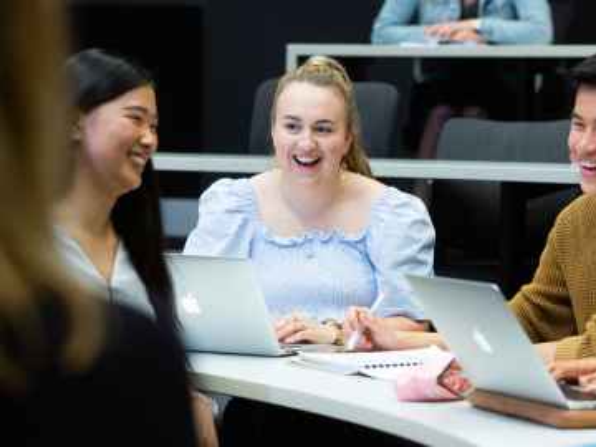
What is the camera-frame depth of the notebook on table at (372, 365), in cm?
279.1
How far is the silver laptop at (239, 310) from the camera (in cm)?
287.5
